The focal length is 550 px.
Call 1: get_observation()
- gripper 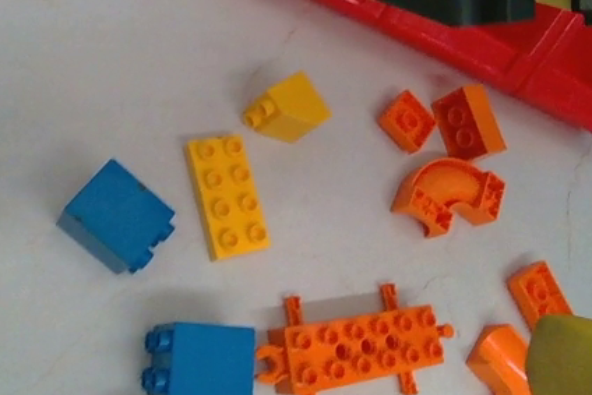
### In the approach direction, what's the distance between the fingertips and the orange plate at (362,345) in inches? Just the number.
5.5

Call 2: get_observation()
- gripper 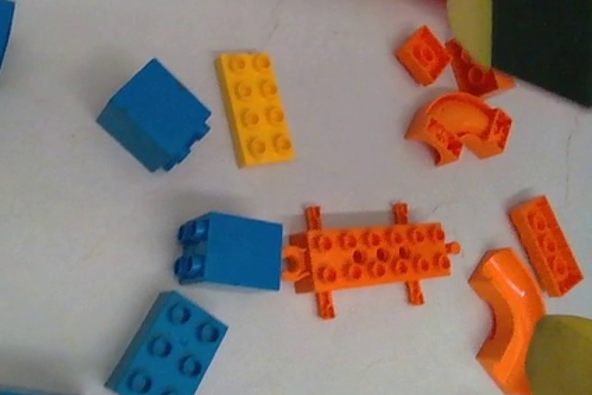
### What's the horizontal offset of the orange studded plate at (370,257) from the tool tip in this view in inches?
right 2.6

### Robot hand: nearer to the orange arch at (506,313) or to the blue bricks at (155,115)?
blue bricks

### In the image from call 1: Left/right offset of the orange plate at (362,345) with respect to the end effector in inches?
right 2.3

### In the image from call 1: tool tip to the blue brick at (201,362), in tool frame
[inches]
left 0.8; down 4.4; forward 3.9

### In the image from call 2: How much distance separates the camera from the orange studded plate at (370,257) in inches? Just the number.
11.7

